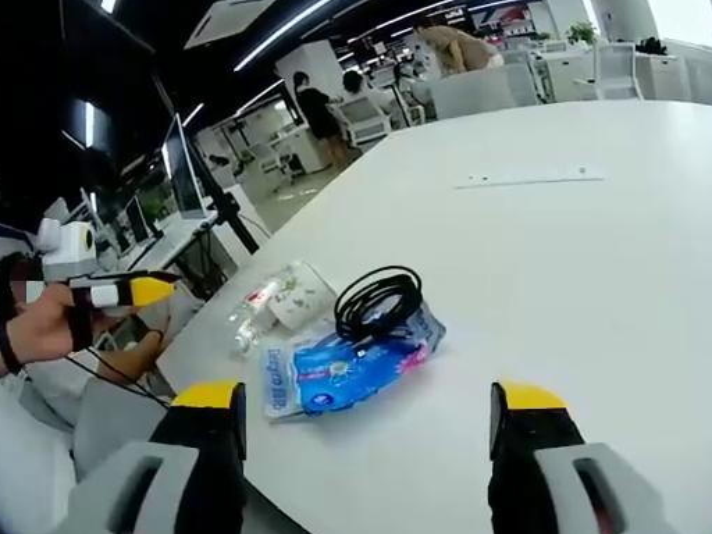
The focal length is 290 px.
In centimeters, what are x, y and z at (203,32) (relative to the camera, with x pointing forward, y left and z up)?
(217.4, 173.9, 261.4)

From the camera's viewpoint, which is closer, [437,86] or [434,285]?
[434,285]

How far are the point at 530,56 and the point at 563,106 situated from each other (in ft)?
7.238

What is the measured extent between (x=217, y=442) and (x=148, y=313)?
6.080 ft

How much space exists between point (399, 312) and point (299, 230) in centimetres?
46.4

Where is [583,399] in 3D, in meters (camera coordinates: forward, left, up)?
(0.165, -0.181, -0.109)

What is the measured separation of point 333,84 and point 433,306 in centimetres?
520.3

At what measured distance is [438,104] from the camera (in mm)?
1068

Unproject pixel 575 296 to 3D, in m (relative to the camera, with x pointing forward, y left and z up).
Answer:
(0.240, -0.225, -0.033)

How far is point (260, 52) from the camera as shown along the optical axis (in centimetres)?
393.4

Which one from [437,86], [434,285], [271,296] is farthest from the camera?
[437,86]

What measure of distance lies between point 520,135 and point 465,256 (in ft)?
1.598

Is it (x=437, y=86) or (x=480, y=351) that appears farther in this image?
(x=437, y=86)

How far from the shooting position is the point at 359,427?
24.5 cm

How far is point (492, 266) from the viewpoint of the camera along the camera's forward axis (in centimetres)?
33.2

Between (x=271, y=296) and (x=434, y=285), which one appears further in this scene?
(x=271, y=296)

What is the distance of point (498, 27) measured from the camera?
3.580 meters

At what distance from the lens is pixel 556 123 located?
0.590m

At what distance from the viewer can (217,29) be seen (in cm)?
229.7

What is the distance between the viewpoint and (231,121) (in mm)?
4692

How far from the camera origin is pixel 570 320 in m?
0.225

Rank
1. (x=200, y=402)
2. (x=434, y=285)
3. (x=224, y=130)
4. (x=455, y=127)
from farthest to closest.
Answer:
(x=224, y=130) > (x=455, y=127) > (x=434, y=285) > (x=200, y=402)

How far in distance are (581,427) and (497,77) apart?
119.7 centimetres
